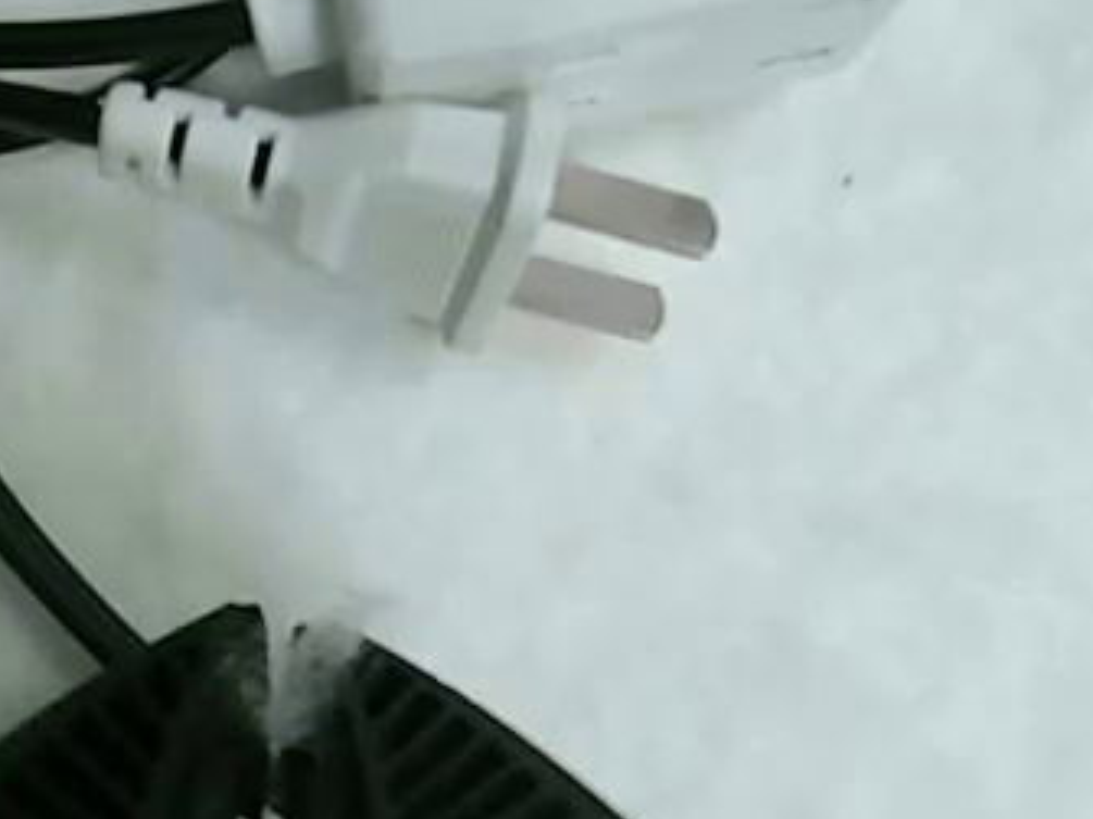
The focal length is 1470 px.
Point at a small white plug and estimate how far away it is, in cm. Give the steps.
Position in the image: (415, 200)
Opposite edges: (402, 309), (411, 103)
Span in pixels = √((411 - 402)² + (309 - 103)²) = 206 px
Actual span ≈ 1.9 cm
Distance from the camera = focal length × actual span / span in pixels = 1470 × 1.9 / 206 = 13.6 cm
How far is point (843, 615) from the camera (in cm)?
14.3
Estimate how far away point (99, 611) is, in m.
0.134
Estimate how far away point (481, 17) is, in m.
0.127
